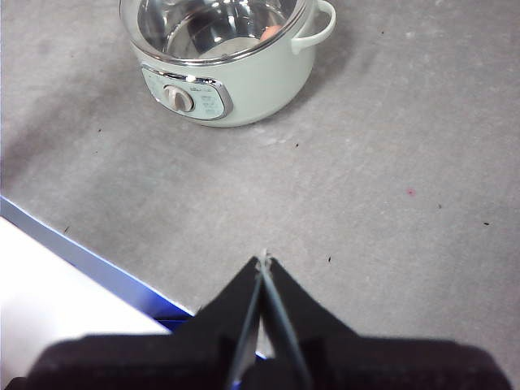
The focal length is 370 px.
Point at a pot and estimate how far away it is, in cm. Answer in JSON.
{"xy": [224, 62], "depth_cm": 40.3}
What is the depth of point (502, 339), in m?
0.373
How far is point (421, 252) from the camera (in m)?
0.418
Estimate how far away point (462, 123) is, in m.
0.480
